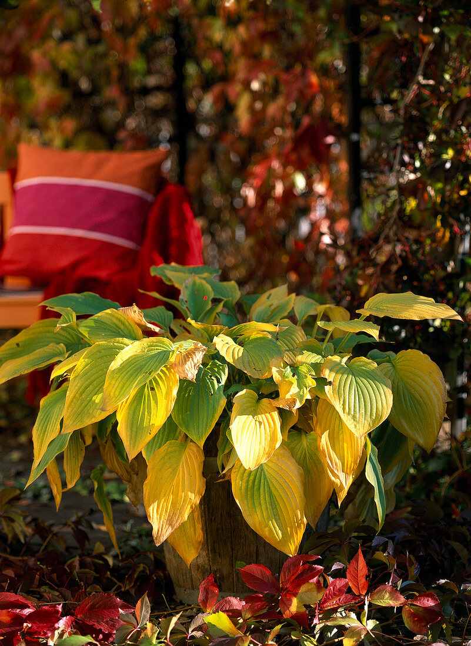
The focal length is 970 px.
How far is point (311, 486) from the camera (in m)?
1.881
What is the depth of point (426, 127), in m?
2.502
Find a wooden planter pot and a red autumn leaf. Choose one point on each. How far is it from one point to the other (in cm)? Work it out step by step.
Wooden planter pot: at (220, 547), depth ≈ 197.3 cm
Red autumn leaf: at (102, 611), depth ≈ 181.8 cm
Gap in the image plane ≈ 23.7 cm
Depth gap = 197.3 - 181.8 = 15.5 cm
Straight-line distance = √(gap in the image plane² + depth gap²) = √(23.7² + 15.5²) = 28.3 cm
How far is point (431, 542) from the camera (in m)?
2.091
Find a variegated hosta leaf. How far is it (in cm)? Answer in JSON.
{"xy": [272, 500], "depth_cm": 180.0}
